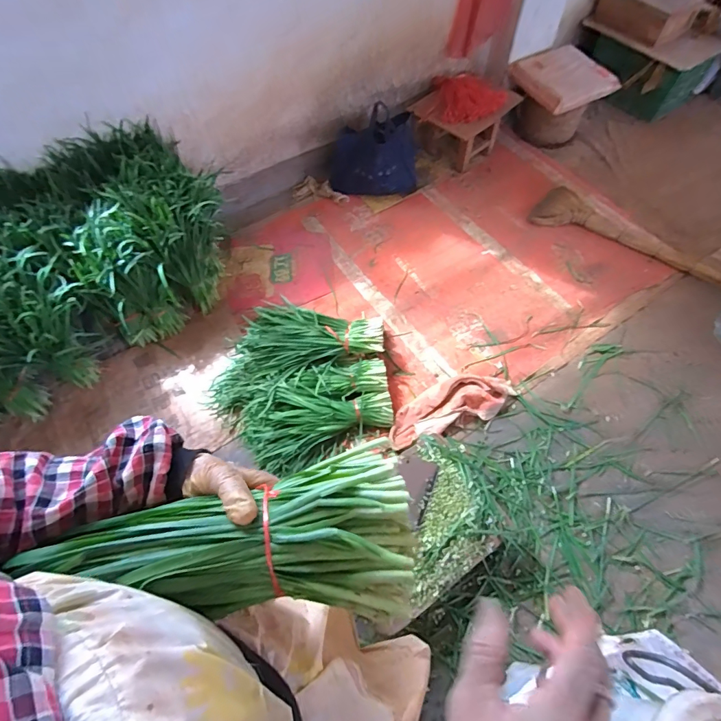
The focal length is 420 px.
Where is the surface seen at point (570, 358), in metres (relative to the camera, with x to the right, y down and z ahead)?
(0.712, -0.006, 1.416)

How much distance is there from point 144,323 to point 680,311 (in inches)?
73.70

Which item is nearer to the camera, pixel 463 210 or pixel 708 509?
pixel 708 509

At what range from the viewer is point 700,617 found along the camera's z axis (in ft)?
3.487

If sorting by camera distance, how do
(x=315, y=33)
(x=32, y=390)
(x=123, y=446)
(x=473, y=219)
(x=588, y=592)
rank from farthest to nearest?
(x=473, y=219), (x=315, y=33), (x=32, y=390), (x=588, y=592), (x=123, y=446)

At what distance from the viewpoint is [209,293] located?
1484mm

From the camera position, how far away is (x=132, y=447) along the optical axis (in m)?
0.374

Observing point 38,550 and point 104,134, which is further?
point 104,134

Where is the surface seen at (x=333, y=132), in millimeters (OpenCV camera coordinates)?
(-110, -927, 1694)

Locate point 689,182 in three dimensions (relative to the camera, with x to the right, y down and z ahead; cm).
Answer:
(145.9, -79.0, 184.8)

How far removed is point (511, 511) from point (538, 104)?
1.664 meters

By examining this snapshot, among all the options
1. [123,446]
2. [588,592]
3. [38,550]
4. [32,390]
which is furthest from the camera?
[32,390]

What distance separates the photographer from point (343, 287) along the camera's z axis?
159.9 cm

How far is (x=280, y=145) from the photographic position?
1712mm

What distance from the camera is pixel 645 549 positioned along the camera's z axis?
114.0 cm

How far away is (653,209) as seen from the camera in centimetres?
185.0

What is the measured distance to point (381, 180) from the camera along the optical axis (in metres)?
1.776

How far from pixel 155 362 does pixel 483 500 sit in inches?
44.37

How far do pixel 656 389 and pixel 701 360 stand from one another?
19.7 centimetres

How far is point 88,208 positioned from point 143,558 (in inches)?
48.08

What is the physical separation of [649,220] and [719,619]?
1.525m

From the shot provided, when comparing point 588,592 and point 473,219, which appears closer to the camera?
point 588,592

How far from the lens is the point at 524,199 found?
176.4 centimetres
